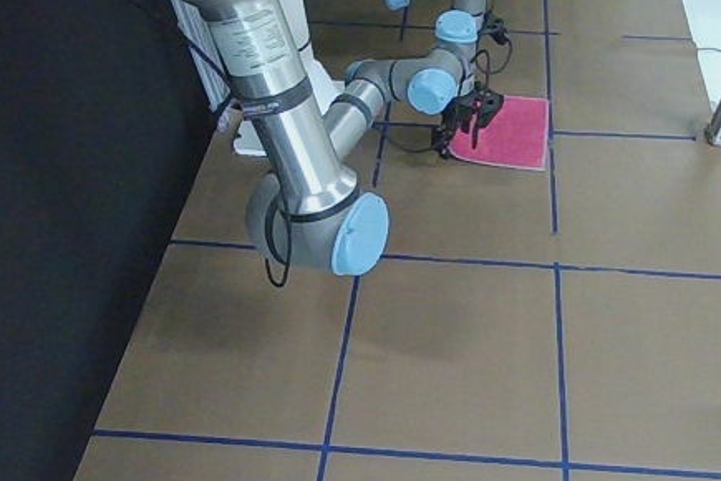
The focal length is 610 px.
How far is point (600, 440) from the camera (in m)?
1.031
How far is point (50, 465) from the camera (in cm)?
109.3
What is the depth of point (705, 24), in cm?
189.4
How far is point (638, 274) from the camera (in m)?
1.223
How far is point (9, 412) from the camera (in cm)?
96.5
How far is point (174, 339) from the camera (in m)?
1.133
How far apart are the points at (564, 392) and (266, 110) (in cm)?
68.4
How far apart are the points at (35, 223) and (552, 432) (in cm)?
90.9
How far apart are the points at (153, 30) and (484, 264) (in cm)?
87.9
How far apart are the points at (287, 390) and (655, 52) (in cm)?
129.7
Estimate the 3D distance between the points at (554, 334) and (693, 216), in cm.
43.8
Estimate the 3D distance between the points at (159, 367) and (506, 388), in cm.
62.9
